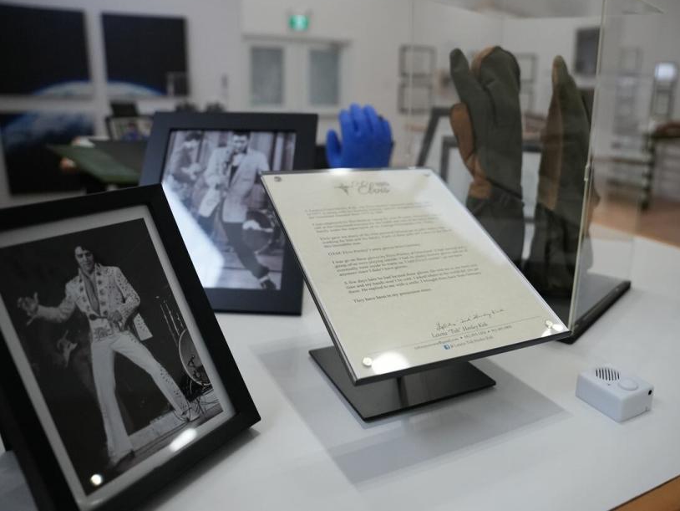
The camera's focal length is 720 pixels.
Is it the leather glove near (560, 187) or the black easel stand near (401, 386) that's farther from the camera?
The leather glove is more distant.

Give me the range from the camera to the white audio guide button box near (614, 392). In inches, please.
The depth is 25.8 inches.

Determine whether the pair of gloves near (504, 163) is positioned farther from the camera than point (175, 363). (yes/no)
yes

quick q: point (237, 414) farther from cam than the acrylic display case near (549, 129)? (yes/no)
no

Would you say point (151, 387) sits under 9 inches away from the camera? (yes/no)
no

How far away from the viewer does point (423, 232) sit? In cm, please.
It's about 70.8 centimeters away.

